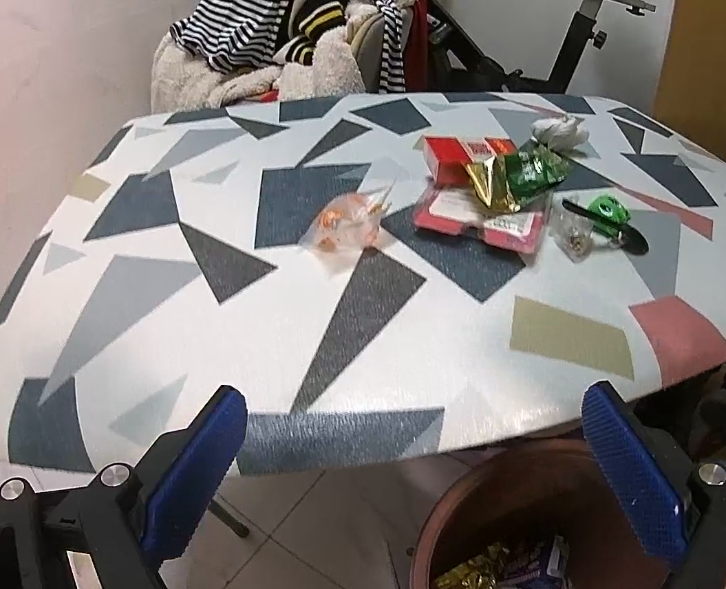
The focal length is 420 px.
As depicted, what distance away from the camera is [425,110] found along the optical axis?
1.889 ft

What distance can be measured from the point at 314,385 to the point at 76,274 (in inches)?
10.14

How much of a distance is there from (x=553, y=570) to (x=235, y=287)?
46.6 cm

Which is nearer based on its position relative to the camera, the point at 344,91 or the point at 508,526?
the point at 508,526

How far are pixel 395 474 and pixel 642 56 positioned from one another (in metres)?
1.38

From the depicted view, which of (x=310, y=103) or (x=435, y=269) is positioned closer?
(x=435, y=269)

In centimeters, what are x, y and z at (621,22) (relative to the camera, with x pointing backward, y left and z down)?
(-94.5, -79.6, -85.9)

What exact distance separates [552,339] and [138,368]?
27.3 cm

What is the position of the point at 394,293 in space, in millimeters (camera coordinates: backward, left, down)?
(-294, -22, -1)

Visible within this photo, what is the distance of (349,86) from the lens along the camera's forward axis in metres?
0.73

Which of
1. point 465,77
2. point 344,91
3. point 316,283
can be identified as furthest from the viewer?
point 465,77

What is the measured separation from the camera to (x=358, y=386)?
9.43 inches

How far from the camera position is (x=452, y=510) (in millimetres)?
326

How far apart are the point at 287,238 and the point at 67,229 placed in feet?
0.87

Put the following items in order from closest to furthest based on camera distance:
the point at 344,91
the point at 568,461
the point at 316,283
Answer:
the point at 316,283
the point at 568,461
the point at 344,91

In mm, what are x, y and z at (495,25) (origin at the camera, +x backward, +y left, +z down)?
(-1213, -445, -944)

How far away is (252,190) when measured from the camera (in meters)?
0.41

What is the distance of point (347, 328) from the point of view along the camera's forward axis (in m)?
0.27

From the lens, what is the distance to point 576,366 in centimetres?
23.7

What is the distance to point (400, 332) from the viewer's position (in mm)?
268

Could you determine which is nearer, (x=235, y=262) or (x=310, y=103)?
(x=235, y=262)

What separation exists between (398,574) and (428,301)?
0.51 metres

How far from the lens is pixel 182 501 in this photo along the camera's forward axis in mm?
78
